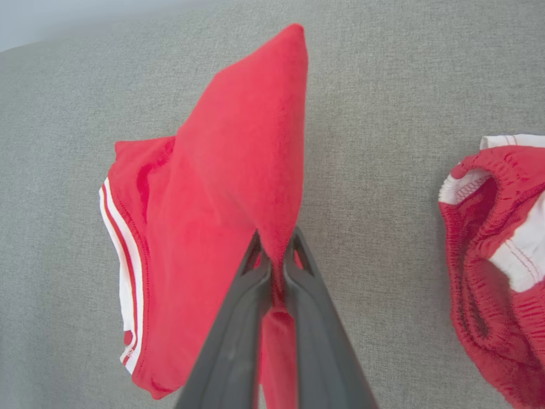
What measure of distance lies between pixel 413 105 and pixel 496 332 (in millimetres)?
150

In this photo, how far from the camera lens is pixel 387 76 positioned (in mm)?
205

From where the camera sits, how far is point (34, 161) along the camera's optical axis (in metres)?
0.311

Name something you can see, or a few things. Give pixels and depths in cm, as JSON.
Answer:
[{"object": "gathered waistband", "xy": [520, 227], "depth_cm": 13.5}]

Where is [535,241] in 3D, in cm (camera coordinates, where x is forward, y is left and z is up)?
(13.2, -13.4, -1.9)

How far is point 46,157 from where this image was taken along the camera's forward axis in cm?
30.5

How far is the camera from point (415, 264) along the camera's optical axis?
17.6cm

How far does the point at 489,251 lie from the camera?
13.2 cm

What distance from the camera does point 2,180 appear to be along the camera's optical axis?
1.080 ft

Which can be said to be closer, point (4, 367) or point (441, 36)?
point (441, 36)

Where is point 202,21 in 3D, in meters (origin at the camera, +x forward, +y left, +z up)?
(0.286, 0.071, 0.188)

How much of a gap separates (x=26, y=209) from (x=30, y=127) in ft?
0.331

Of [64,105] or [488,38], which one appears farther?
[64,105]

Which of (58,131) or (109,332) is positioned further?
(58,131)

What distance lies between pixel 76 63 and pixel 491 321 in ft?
1.502

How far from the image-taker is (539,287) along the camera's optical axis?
0.127 metres

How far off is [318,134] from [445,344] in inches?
6.39

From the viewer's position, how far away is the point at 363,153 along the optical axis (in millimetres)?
198
